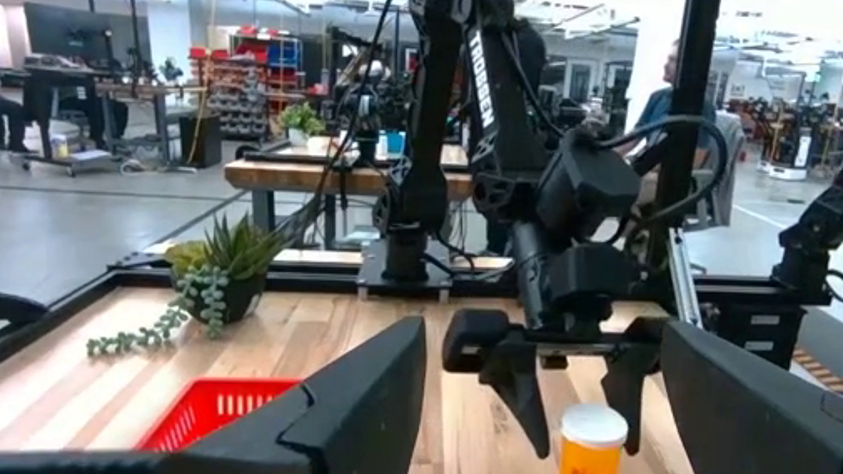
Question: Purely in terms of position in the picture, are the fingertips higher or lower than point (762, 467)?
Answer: higher

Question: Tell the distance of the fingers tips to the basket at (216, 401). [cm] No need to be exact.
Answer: 37

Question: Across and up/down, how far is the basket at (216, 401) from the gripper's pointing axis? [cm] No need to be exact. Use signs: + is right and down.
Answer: (-22, 18)

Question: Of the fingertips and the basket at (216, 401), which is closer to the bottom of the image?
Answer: the basket at (216, 401)

